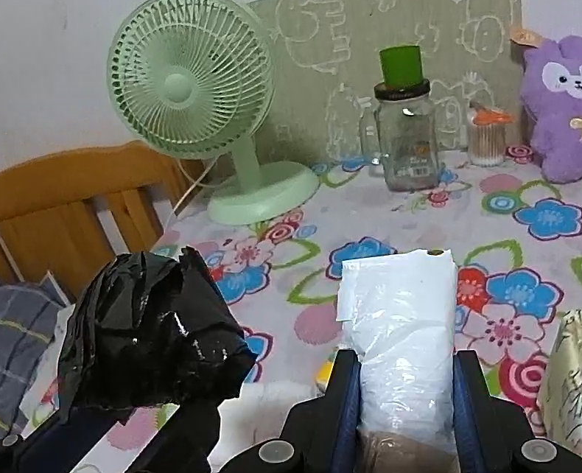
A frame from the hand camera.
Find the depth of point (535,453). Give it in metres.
The depth is 0.067 metres.
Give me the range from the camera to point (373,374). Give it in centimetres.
10.7 centimetres, roughly.
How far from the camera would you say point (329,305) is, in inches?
Close to 16.8 inches.
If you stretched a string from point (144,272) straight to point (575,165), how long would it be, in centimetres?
approx 54.1 centimetres
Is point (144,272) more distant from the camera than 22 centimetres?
no
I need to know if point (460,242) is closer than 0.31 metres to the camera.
no
